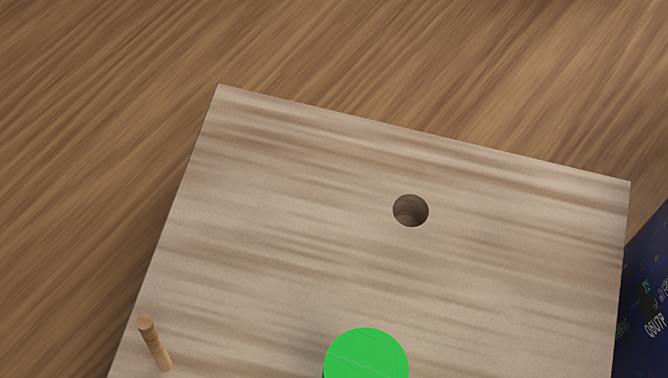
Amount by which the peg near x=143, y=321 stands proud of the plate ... 1.7 inches
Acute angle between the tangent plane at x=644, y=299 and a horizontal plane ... 90°
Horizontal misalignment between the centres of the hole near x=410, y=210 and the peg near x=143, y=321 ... 3.8 inches
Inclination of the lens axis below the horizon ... 63°
